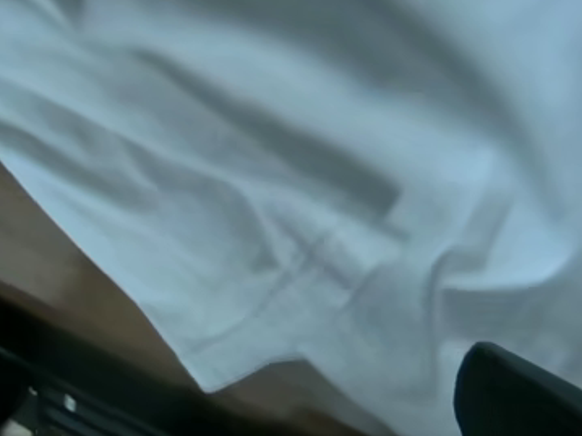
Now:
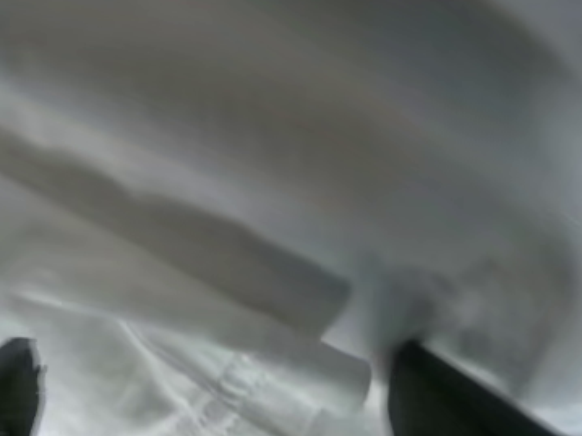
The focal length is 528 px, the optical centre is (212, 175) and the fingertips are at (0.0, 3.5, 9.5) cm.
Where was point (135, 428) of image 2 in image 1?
[252, 276]
